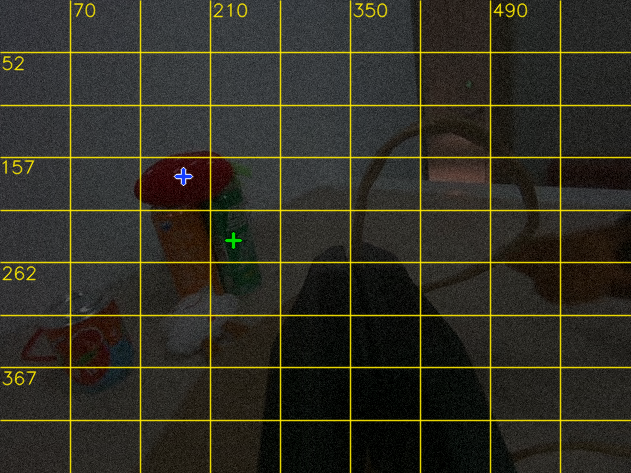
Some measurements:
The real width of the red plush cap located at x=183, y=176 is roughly 5.9 cm.
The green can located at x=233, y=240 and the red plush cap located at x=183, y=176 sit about 10.2 cm from each other.
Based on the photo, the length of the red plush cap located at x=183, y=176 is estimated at 11.3 cm.
